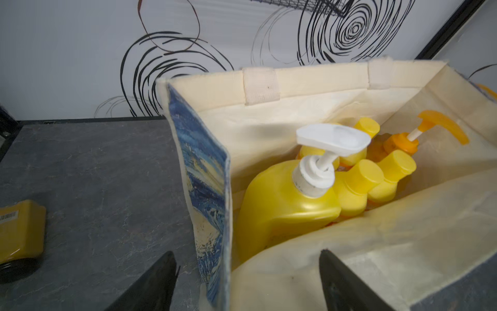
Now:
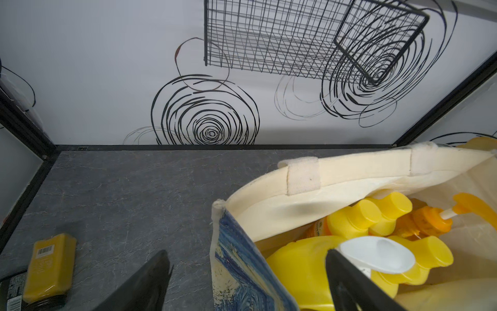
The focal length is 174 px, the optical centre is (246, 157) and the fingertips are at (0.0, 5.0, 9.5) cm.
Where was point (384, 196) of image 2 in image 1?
[354, 124]
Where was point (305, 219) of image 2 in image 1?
[272, 143]
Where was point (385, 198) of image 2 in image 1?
[355, 125]
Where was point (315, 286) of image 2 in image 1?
[284, 201]
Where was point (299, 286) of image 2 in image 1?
[267, 204]
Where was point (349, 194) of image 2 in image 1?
[313, 112]
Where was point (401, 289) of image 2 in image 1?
[370, 205]
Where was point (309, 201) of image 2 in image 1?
[271, 120]
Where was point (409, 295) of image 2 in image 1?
[378, 208]
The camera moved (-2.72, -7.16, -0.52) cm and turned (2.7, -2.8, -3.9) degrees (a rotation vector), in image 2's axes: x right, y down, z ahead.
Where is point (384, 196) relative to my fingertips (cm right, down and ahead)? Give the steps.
In image 1: (354, 124)
Lens distortion: small, but non-square pixels can throw off triangulation
Depth by eye ≈ 23.0 cm
Right of the camera ≈ 18.2 cm
Down from the camera ≈ 4.8 cm
From the fingertips = (right, down, depth) - fingertips = (18.2, 4.8, 23.0) - (0.0, 5.0, 9.5) = (18.2, -0.2, 13.5) cm
Between the fingers? no
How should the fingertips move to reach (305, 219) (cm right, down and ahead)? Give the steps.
In image 1: (272, 143)
Lens distortion: small, but non-square pixels can throw off triangulation
Depth by eye ≈ 21.2 cm
Right of the camera ≈ 7.2 cm
Down from the camera ≈ 7.1 cm
From the fingertips = (right, down, depth) - fingertips = (7.2, 7.1, 21.2) - (0.0, 5.0, 9.5) = (7.2, 2.1, 11.7) cm
Between the fingers? no
